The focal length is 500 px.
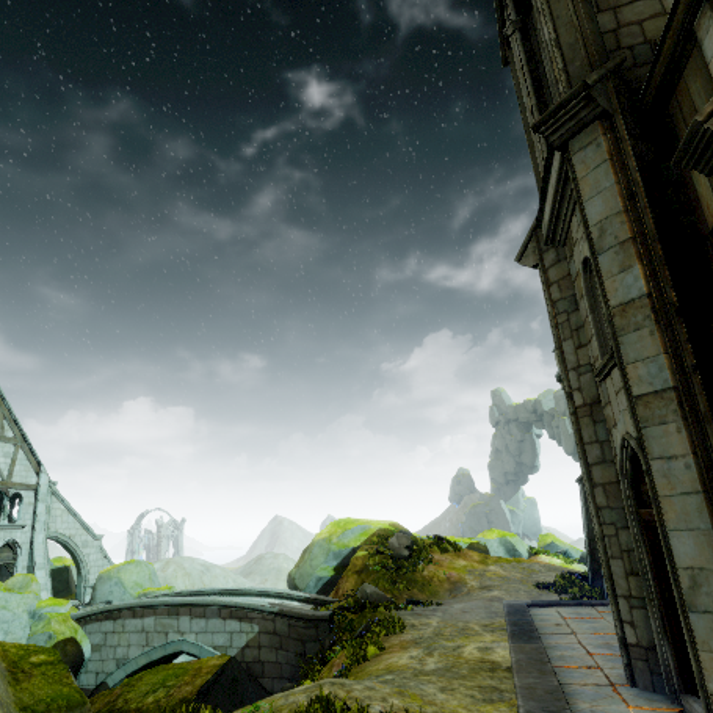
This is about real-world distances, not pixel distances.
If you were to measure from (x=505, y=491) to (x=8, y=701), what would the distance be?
7948 centimetres

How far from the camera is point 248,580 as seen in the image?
214 ft

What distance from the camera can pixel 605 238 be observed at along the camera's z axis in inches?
284

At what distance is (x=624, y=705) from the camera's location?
798 cm

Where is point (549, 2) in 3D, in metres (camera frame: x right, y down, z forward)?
(3.18, -5.95, 9.02)

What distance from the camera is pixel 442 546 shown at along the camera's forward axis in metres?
24.8

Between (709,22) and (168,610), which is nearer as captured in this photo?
(709,22)

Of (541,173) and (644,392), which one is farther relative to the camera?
(541,173)

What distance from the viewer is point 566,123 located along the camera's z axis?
7748 millimetres

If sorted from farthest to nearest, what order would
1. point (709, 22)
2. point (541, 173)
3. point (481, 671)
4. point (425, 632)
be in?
point (425, 632), point (541, 173), point (481, 671), point (709, 22)

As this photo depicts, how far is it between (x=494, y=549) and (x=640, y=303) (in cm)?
2836

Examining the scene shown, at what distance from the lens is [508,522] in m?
75.7

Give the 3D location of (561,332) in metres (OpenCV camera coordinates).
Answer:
(4.12, -0.46, 10.76)

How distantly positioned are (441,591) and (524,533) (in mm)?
63794

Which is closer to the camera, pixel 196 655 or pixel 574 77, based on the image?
pixel 574 77

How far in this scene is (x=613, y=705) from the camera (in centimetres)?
798

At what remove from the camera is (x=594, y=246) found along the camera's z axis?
7.42m

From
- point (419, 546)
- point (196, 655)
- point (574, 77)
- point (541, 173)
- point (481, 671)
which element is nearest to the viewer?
point (574, 77)

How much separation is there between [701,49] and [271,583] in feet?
224

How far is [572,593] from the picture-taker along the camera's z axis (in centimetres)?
1973

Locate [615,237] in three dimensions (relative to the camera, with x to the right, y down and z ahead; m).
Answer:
(3.39, -1.57, 7.11)

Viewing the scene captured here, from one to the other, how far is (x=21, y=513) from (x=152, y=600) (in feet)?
38.9

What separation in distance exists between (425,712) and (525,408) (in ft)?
239
